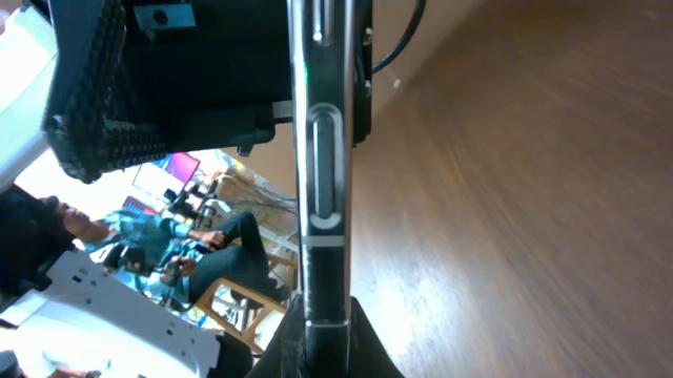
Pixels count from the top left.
Along the camera's viewing axis, pixel [211, 213] is 144.5 cm out.
When pixel [532, 63] and pixel [654, 336] are compared by camera distance, the farther is pixel [532, 63].
When pixel [162, 58] and pixel [619, 71] are compared by camera distance, the farther is pixel [619, 71].
A straight line from pixel [488, 156] to pixel [162, 58] would be 38.8 cm long.
In this image, the depth of pixel [488, 156] is roughly 42.8 cm.
